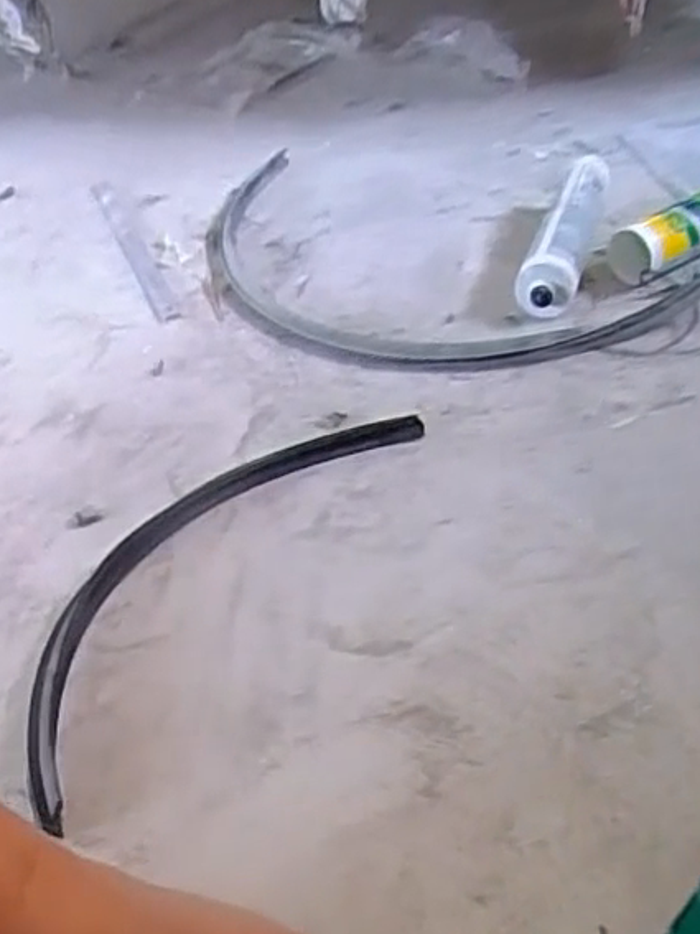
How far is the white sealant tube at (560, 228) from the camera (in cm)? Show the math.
Opposite edges: (605, 161), (527, 316)
Real size ≈ 15.7 cm
Size in pixels = sqrt((605 - 527)^2 + (316 - 161)^2) = 174 px
Focal length ≈ 990 px
Depth = focal length * real size / size in pixels = 990 * 15.7 / 174 = 89.3 cm
